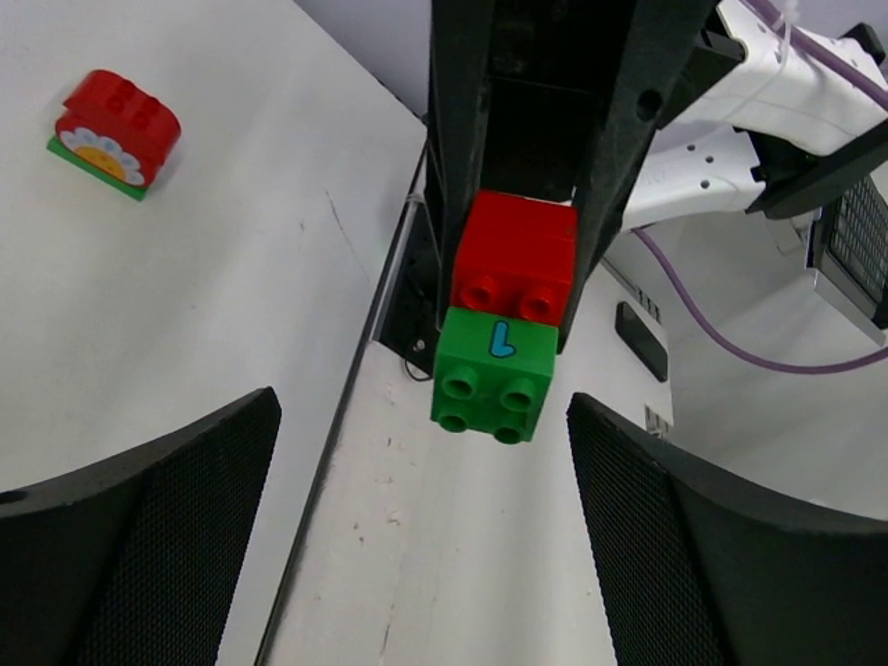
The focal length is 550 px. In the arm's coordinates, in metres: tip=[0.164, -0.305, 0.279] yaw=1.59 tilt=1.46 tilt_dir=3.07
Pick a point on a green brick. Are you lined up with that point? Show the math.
Green brick: pixel (493, 376)
Going straight down, the gripper lands at: (420, 400)
Offset right in the image ≈ 0.008 m
Offset up in the image ≈ 0.003 m
Image right, in the arm's axes = (cos(yaw), sin(yaw)) = (cos(1.59), sin(1.59)) = (-0.019, 1.000)
Image up, in the arm's axes = (-sin(yaw), cos(yaw)) = (-1.000, -0.019)
Move = offset right × image right + offset up × image up = 0.008 × (-0.019, 1.000) + 0.003 × (-1.000, -0.019) = (-0.003, 0.008) m
Target = tip + move = (0.164, -0.305) + (-0.003, 0.008) = (0.161, -0.297) m
Length of the move = √((-0.003)² + 0.008²) = 0.009 m
Lined up (within 0.02 m)? 0.009 < 0.02, so yes
